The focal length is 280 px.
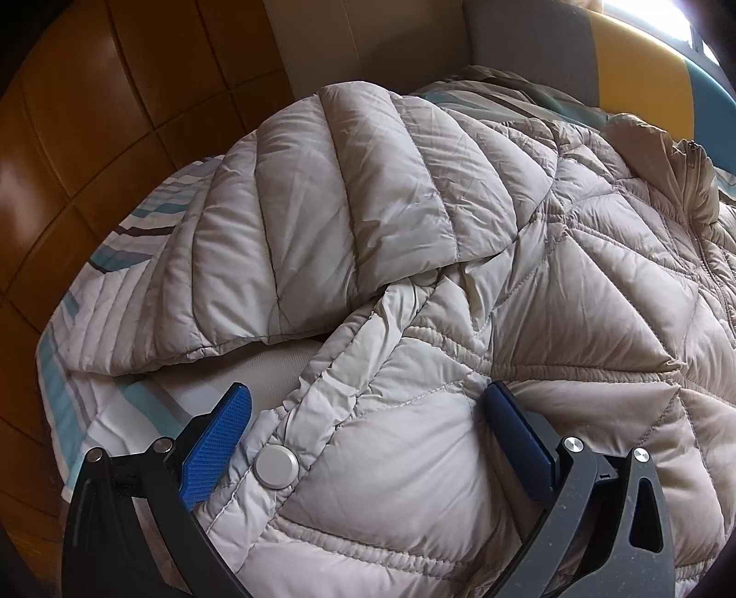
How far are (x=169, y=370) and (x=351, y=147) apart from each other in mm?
168

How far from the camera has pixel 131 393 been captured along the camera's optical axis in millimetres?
139

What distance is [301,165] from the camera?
0.133m

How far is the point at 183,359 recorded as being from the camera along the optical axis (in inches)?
4.88

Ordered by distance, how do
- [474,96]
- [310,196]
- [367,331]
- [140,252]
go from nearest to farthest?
[367,331] → [310,196] → [140,252] → [474,96]

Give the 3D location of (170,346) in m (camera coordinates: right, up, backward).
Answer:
(-0.105, -0.021, -0.123)

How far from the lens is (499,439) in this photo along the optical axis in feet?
0.286

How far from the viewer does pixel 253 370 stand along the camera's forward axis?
0.443 ft

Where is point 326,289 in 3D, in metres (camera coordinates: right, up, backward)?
(-0.020, 0.008, -0.128)

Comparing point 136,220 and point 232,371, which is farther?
point 136,220

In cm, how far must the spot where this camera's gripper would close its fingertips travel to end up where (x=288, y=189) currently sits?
10.3

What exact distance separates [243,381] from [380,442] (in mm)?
84

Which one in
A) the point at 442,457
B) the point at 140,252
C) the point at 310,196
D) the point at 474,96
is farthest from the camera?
the point at 474,96

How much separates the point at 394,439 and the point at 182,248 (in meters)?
0.153

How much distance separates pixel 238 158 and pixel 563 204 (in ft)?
0.651

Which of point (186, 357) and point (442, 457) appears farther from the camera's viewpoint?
point (186, 357)

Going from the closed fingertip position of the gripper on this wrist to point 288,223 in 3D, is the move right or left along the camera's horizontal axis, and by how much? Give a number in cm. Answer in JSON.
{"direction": "left", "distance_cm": 3.9}

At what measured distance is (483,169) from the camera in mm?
139

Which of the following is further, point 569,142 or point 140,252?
point 140,252

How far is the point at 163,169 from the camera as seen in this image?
29.20 inches

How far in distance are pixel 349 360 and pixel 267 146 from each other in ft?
0.436

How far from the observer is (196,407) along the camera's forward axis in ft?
0.407

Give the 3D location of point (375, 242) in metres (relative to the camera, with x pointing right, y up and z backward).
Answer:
(0.003, 0.028, -0.123)

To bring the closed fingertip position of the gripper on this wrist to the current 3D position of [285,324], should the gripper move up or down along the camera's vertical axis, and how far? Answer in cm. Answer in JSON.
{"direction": "up", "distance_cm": 2.6}

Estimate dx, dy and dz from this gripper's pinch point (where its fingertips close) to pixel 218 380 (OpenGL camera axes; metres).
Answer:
(-0.080, -0.004, -0.002)

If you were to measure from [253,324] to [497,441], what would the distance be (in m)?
0.120

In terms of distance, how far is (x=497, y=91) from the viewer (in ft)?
1.559
